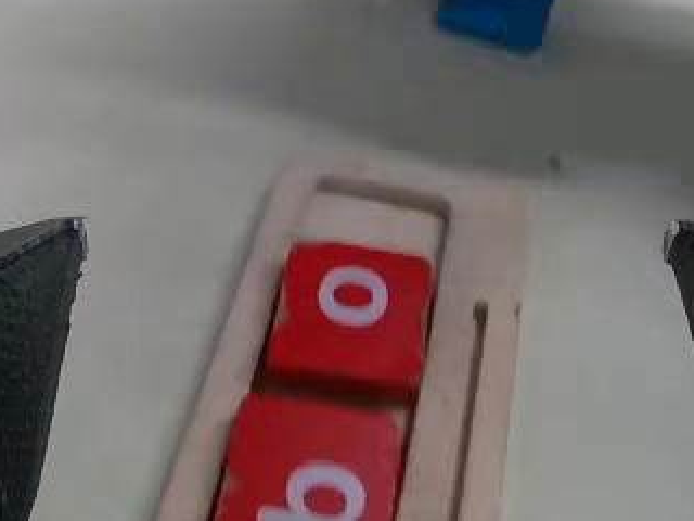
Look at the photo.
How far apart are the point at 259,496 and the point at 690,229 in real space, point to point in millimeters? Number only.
89
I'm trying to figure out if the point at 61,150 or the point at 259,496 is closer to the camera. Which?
point at 259,496
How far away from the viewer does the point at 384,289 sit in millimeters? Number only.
179
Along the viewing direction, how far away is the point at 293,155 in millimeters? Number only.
207
